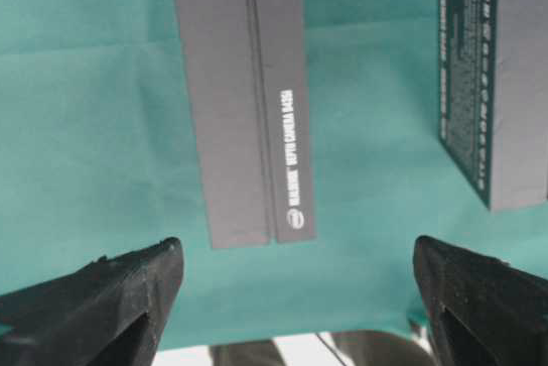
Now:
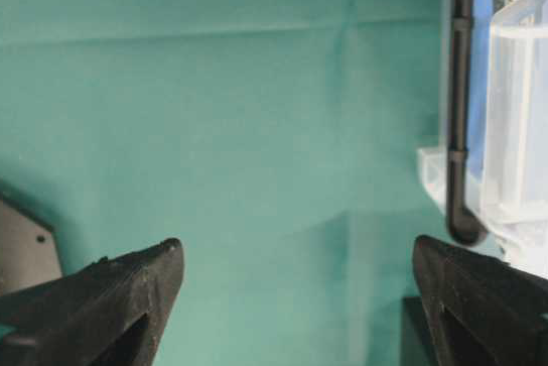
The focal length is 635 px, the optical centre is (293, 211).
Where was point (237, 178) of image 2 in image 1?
out of view
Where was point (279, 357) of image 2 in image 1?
[29, 21]
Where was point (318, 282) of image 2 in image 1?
out of view
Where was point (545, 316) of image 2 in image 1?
on the gripper
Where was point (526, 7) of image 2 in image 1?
out of view
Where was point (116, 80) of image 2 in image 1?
out of view
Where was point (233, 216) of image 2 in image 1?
out of view
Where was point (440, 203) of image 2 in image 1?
out of view
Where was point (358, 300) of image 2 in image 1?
out of view
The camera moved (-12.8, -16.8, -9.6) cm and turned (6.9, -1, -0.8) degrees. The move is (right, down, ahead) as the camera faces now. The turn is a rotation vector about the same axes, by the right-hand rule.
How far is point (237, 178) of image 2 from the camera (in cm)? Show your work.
Same point in image 1: out of view, so can't triangulate
Estimated depth ≈ 39.6 cm
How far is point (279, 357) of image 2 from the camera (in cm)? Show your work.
Same point in image 1: (29, 21)
Lens distortion: small
With the camera's turn undone = (29, 21) rotated by (-6.9, 1, 0.8) degrees = (51, 99)
Shift in y = 99 − 357 = -258 px
Pixels from centre = 99 − 211 = -112 px
Depth = (focal length × move down − pixels from centre × move ahead) ÷ shift = (635 × (-16.8) − (-112) × (-9.6)) ÷ (-258) = (-10668 − 1075.2) ÷ (-258) = -11743.2 ÷ (-258) = 45.5 cm
